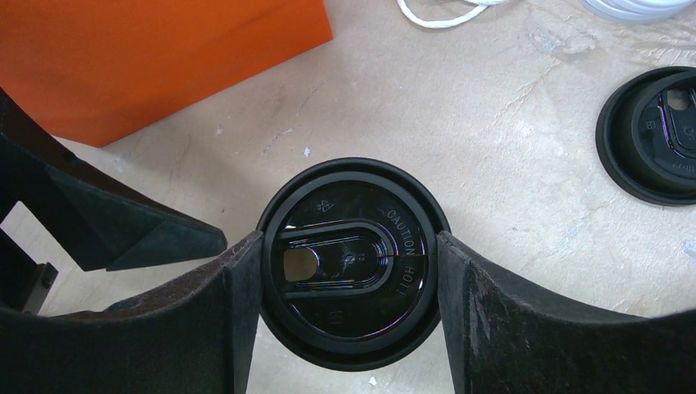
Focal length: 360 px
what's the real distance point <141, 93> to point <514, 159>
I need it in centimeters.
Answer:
25.6 cm.
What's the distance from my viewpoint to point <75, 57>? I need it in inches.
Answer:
7.5 in.
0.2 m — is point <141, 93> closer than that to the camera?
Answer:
No.
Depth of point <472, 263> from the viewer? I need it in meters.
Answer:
0.105 m.
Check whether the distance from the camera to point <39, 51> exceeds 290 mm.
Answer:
No.
